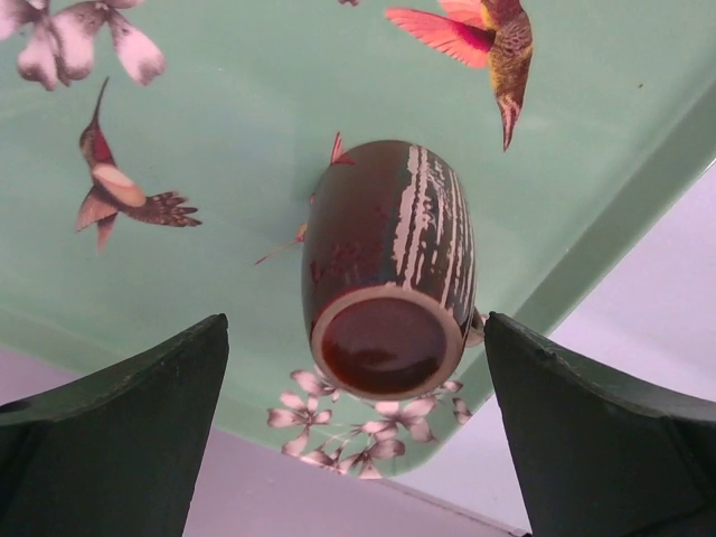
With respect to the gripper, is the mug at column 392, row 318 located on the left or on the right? For the mug, it's right.
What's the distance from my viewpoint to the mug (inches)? About 4.7 in.
